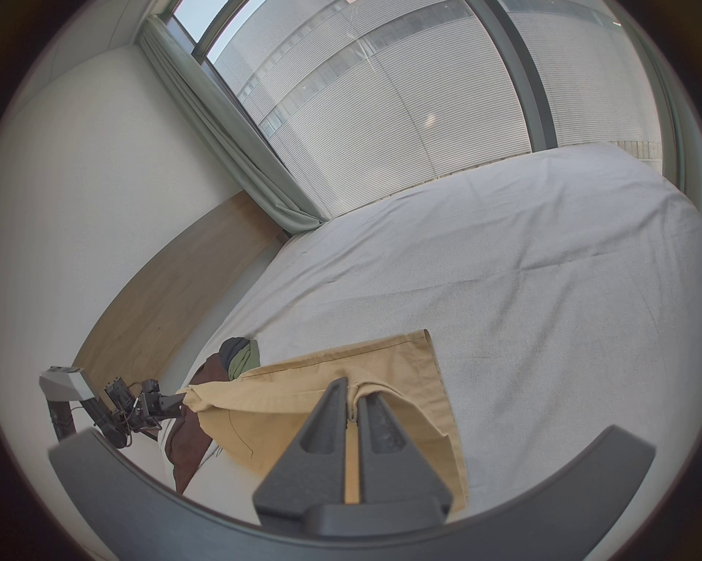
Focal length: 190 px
- distance between the surface at x=272, y=266 and the surface at x=261, y=281: 12.1 cm
- camera proximity the surface at x=261, y=281 vs the surface at x=363, y=245: the surface at x=363, y=245
- the surface at x=272, y=266 depth value: 103.1 cm
- real distance the surface at x=398, y=305 to the surface at x=410, y=315: 3.8 cm
- the surface at x=208, y=213 depth estimate: 91.2 cm
- the surface at x=398, y=305 distance from viewpoint: 36.4 cm
- the surface at x=441, y=269 depth value: 36.9 cm
